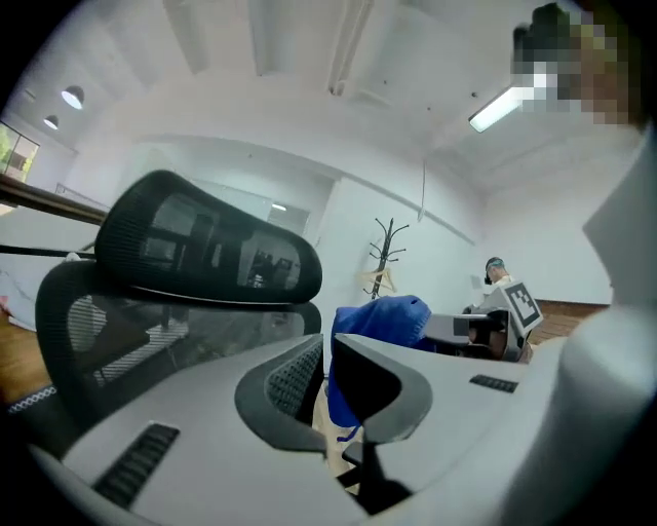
### Please report the distance between the lens and the point at (440, 321).
~0.14m.

### Looking at this photo, what's the depth of the point at (306, 184)?
~3.30m.

### Camera-to-point at (467, 297) range?
~1.85m.

### How far away from the viewer does the point at (457, 260) sit?
~1.81m.

### depth of the point at (450, 193)
~1.79m.

### ok so the point at (270, 210) and the point at (380, 293), which one is further away from the camera in this shot
The point at (270, 210).

### How far is the point at (306, 184) from the point at (270, 210)?
~1.00m.

